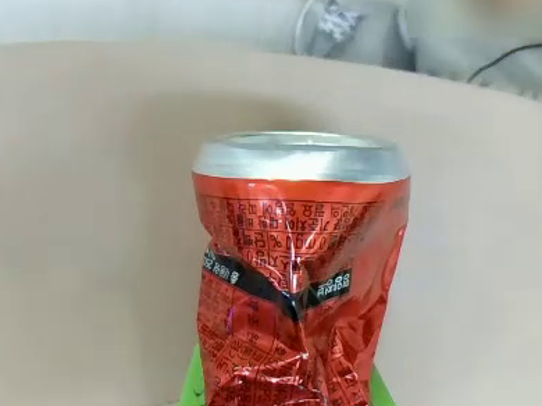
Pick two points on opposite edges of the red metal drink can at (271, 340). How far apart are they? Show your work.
True span ~ 4.3 cm
Opposite edges: (199, 340), (377, 340)
Span in pixels = 377 - 199 = 178 px
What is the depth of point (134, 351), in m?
0.173
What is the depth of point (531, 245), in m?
0.188
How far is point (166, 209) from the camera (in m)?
0.161
